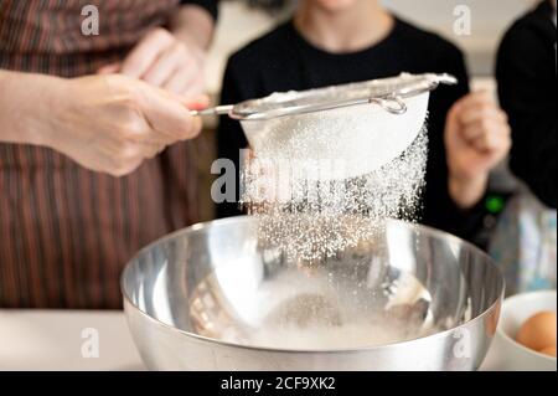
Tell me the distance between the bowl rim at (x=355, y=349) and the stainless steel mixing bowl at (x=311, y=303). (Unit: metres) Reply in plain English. The straight-line distance between the bowl rim at (x=355, y=349) and the stainless steel mixing bowl at (x=311, y=303) is 0.182 metres.
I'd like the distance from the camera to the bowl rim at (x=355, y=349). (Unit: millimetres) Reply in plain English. The bowl rim at (x=355, y=349) sits 752 millimetres from the camera.
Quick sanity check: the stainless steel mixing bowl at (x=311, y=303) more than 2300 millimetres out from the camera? nope
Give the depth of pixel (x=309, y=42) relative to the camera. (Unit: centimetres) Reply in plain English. Pixel (x=309, y=42) appears at a camera distance of 109.6 centimetres.
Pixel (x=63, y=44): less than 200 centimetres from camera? yep
